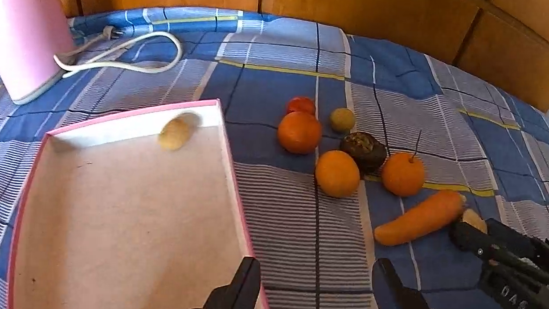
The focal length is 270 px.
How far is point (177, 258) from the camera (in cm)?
16.6
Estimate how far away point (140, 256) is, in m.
0.16
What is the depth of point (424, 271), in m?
0.20
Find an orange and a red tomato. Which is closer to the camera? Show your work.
Orange: at (298, 130), depth ≈ 22.9 cm
Red tomato: at (298, 105), depth ≈ 26.1 cm
Depths: 22.9 < 26.1
Closer: orange
